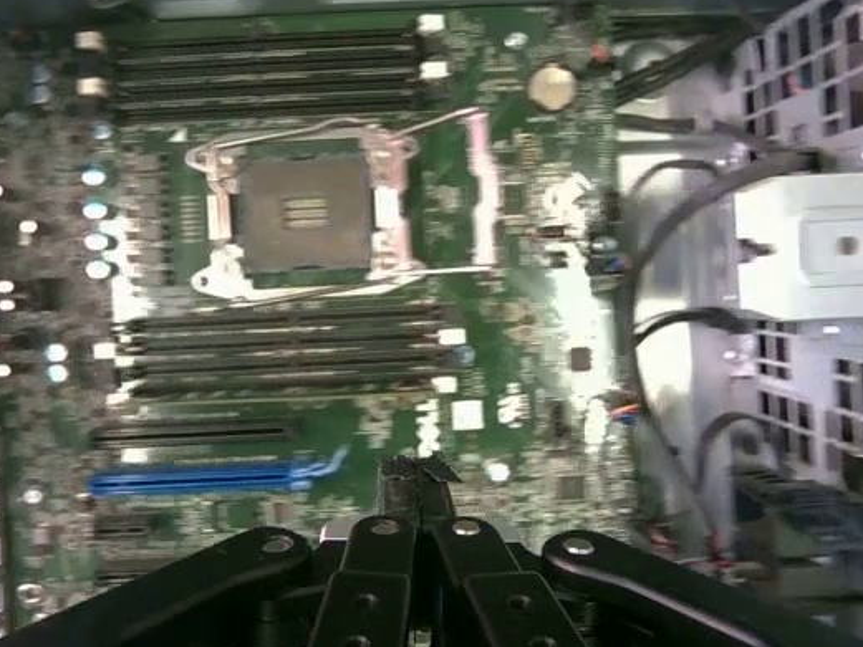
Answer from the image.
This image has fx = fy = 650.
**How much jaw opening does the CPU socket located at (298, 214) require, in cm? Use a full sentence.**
The width of the CPU socket located at (298, 214) is 8.7 cm.

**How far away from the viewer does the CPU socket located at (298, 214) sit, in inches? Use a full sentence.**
The CPU socket located at (298, 214) lies at roughly 11.5 in from the camera.

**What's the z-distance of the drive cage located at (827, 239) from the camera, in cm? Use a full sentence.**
The distance from the camera to the drive cage located at (827, 239) is 21.5 cm.

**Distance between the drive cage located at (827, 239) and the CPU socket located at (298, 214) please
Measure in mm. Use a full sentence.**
A straight line from the drive cage located at (827, 239) to the CPU socket located at (298, 214) would be 202 mm long.

